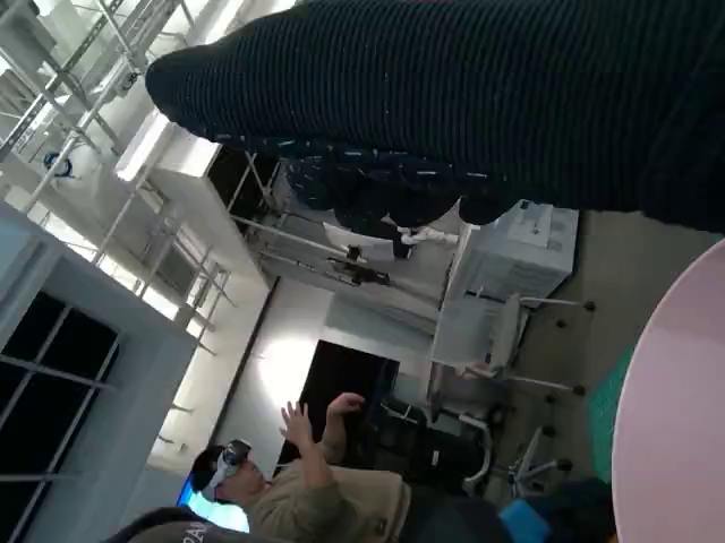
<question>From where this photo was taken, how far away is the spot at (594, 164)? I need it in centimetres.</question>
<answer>That's 7.8 centimetres.</answer>
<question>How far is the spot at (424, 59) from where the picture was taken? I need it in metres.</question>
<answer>0.084 metres, roughly.</answer>
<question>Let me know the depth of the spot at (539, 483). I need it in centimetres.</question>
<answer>Its depth is about 197.1 centimetres.</answer>
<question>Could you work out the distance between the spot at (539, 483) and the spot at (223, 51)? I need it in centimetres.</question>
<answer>226.1 centimetres</answer>
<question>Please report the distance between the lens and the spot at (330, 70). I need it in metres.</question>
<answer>I'd estimate 0.090 metres.</answer>
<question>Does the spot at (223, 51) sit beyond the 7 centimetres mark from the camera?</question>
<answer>yes</answer>
